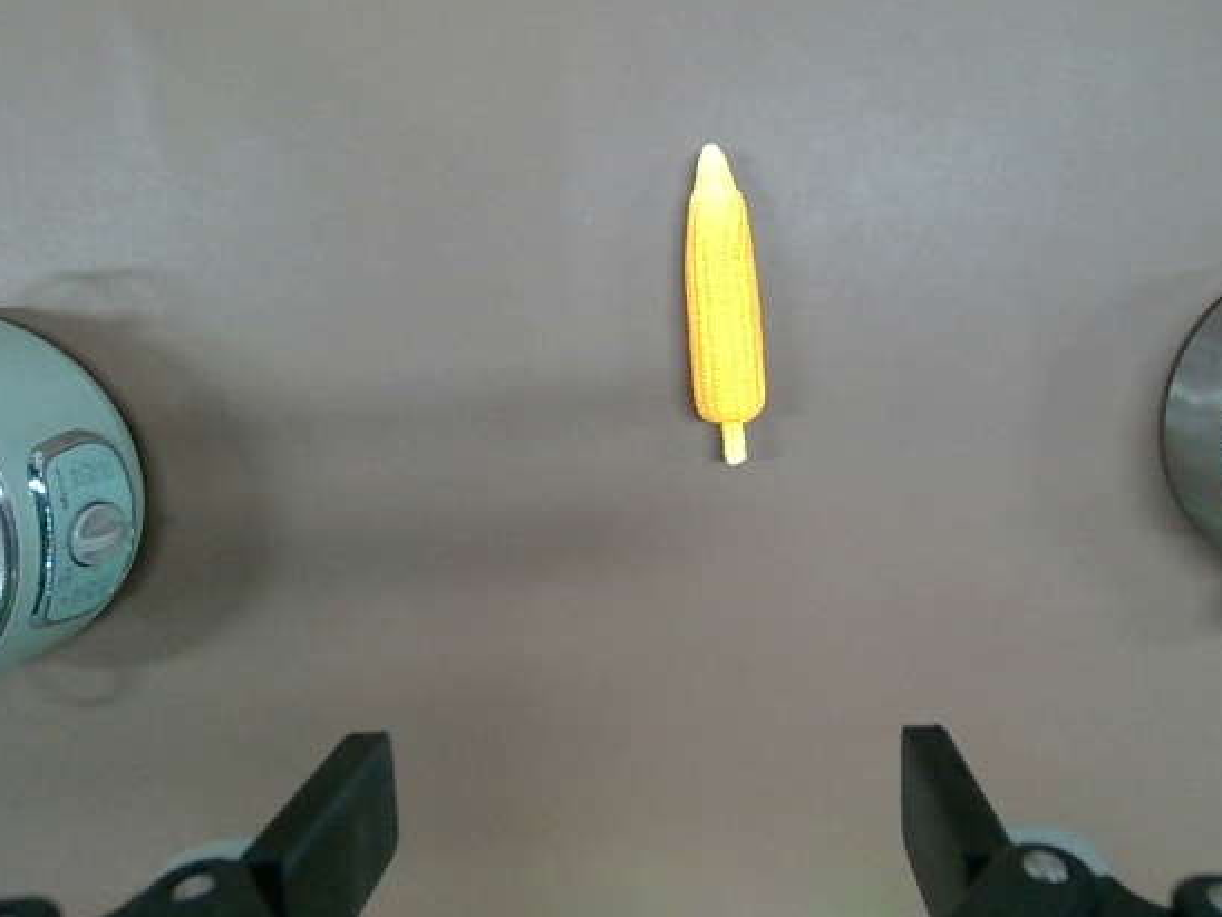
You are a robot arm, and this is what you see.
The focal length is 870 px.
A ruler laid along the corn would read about 0.207 meters.
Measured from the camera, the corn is 0.546 meters away.
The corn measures 0.048 meters across.
